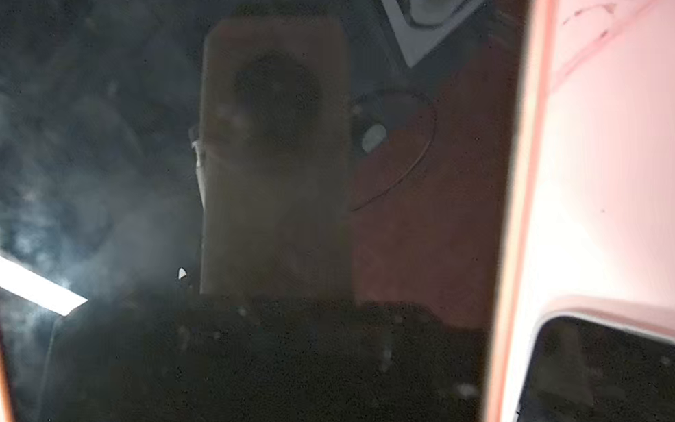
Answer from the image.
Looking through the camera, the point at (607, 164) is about 231 mm away.
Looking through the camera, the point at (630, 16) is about 240 mm away.
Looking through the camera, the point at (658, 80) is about 232 mm away.
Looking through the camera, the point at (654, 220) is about 222 mm away.
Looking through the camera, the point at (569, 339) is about 214 mm away.
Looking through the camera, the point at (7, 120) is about 52 mm away.
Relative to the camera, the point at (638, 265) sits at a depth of 221 mm.
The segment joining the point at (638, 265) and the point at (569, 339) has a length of 40 mm.
